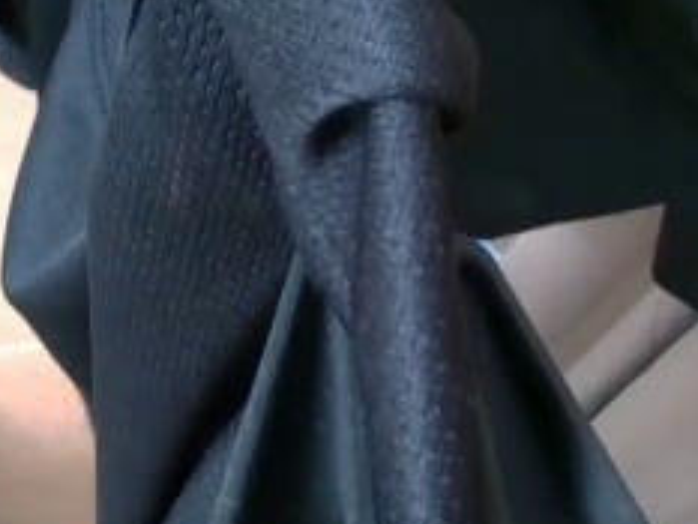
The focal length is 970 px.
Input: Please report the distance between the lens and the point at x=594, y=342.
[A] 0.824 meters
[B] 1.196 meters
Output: [B] 1.196 meters
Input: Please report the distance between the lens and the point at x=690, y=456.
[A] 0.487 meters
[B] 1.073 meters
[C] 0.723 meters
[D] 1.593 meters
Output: [B] 1.073 meters
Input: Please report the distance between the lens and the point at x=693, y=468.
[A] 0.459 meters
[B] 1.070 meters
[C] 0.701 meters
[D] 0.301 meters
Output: [B] 1.070 meters
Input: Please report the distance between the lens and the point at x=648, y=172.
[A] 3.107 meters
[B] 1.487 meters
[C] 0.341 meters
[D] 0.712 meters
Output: [D] 0.712 meters
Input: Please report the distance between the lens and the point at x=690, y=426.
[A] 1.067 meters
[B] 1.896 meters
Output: [A] 1.067 meters
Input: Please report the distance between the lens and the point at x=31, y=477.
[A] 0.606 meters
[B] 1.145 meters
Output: [B] 1.145 meters
